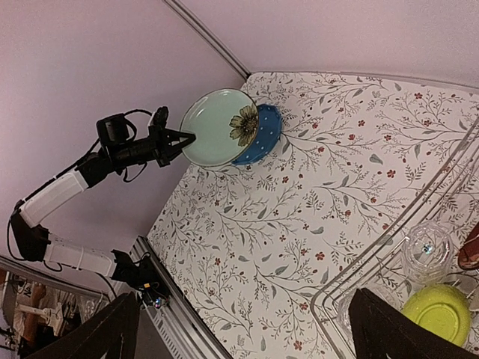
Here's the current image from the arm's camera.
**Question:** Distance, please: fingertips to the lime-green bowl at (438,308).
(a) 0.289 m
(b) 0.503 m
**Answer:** a

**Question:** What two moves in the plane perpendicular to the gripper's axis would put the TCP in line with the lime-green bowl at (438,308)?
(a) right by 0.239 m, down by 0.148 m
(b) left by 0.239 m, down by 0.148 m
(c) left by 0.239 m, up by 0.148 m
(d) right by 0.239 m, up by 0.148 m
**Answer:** a

